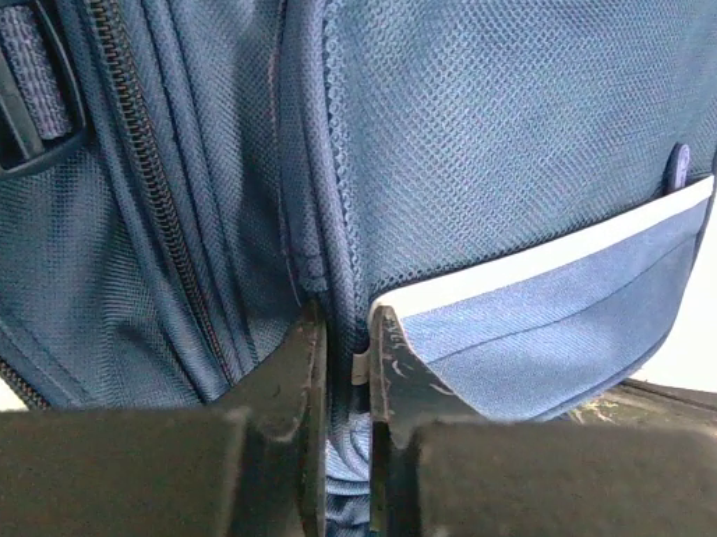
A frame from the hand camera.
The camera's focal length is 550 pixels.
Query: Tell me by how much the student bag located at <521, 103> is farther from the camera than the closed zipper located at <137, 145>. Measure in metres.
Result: Something like 0.03 metres.
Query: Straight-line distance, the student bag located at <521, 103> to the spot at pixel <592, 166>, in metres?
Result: Straight line: 0.05 metres.
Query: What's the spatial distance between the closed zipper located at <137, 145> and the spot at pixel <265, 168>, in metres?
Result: I get 0.03 metres.
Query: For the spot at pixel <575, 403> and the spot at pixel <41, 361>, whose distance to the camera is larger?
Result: It would be the spot at pixel <575, 403>.
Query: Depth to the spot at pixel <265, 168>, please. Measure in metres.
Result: 0.12 metres from the camera.
